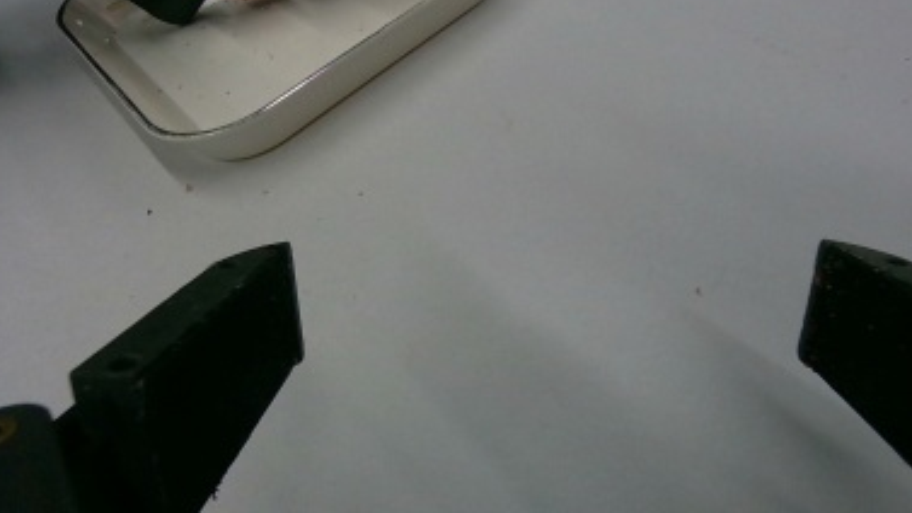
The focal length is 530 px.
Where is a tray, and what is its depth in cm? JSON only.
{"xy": [351, 66], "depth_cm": 17.1}
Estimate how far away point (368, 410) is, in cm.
11.8
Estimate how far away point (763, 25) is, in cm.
17.4
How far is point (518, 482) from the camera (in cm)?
10.5
